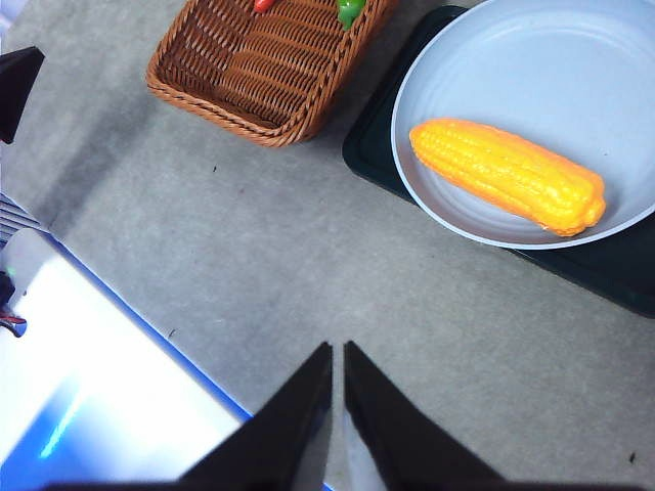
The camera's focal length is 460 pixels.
Question: Let me know the depth of the corn.
Answer: approximately 28.6 cm

Question: Let me know the depth of the wicker basket.
Answer: approximately 44.7 cm

Question: What is the longest dimension of the corn?
Answer: approximately 13.5 cm

Question: Can you estimate how wide the corn actually is?
Answer: approximately 4.5 cm

